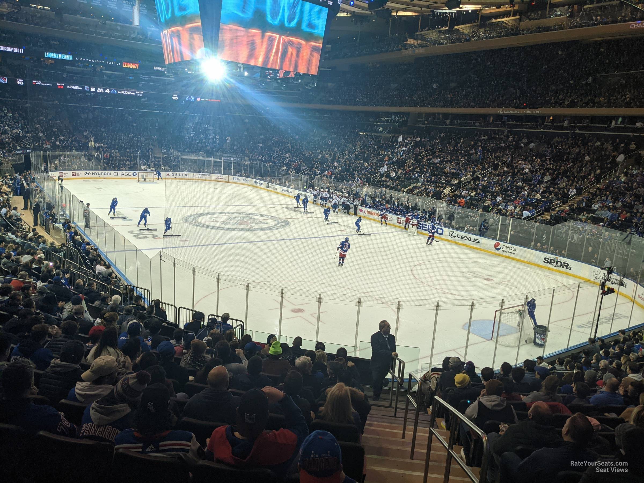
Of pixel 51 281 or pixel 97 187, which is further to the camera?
pixel 97 187

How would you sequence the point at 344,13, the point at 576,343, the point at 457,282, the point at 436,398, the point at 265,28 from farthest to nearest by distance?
the point at 344,13, the point at 265,28, the point at 457,282, the point at 576,343, the point at 436,398

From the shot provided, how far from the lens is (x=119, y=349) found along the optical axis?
5.22 m

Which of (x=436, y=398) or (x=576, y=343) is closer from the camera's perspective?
(x=436, y=398)

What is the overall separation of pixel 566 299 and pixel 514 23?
29.9 metres

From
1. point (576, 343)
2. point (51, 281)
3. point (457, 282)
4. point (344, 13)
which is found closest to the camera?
point (51, 281)

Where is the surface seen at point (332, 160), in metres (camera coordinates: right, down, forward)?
(1.03, -7.85, 47.06)

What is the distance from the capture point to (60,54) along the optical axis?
48781mm

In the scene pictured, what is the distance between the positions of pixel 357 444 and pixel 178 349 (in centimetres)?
424

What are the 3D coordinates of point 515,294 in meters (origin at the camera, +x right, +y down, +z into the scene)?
(6.73, 1.84, 16.91)

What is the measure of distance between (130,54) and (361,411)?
193 feet

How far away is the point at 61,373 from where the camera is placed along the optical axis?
417 cm

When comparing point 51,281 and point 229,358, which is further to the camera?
point 51,281

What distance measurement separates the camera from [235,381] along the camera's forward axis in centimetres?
490

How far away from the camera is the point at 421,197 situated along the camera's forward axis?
28.8m

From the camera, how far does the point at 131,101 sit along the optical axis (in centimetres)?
5475

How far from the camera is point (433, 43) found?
38188mm

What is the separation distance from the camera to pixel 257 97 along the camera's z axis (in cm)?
5741

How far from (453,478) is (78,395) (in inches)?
126

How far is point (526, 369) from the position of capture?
7805mm

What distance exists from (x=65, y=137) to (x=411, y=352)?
48778 millimetres

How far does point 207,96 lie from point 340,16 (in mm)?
20056

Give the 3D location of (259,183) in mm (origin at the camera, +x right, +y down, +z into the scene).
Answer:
(-5334, -4965, 41781)
